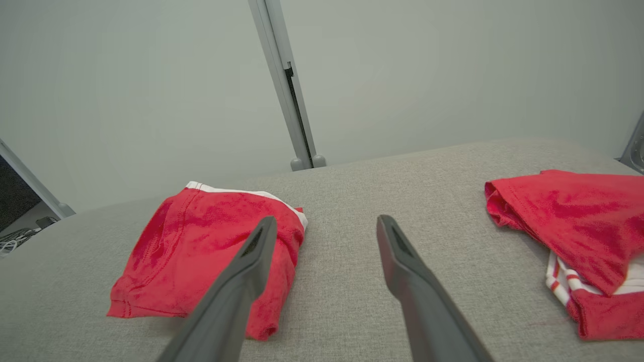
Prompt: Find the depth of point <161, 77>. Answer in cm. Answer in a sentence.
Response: The estimated depth of point <161, 77> from the camera is 64.9cm.

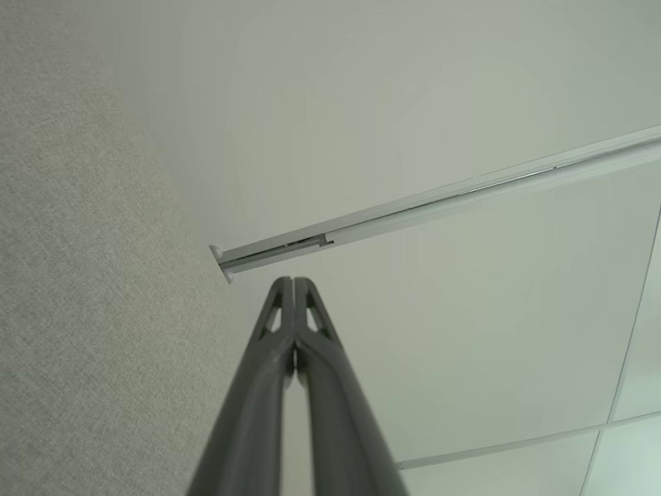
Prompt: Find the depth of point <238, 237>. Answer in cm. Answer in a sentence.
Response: The estimated depth of point <238, 237> from the camera is 77.3cm.

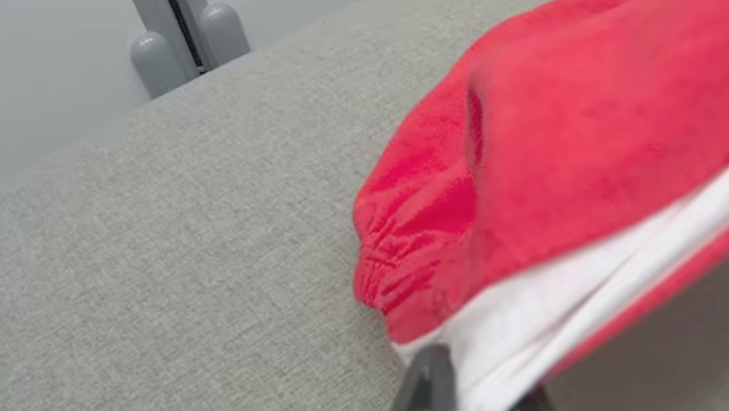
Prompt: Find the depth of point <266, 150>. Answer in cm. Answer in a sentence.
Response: The estimated depth of point <266, 150> from the camera is 34.1cm.

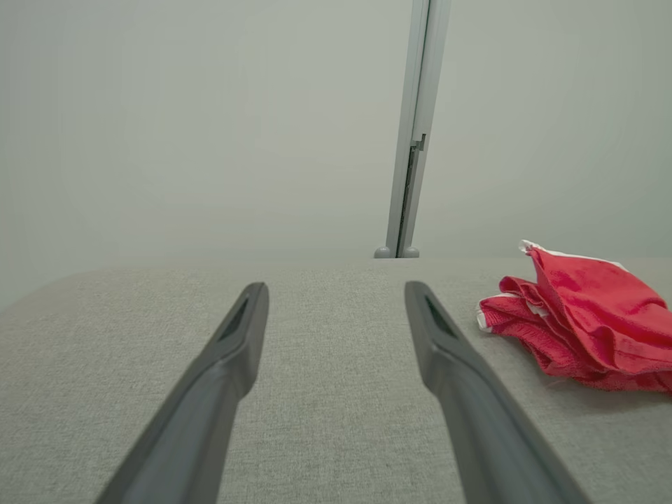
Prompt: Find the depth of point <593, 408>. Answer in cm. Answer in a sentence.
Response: The estimated depth of point <593, 408> from the camera is 23.6cm.

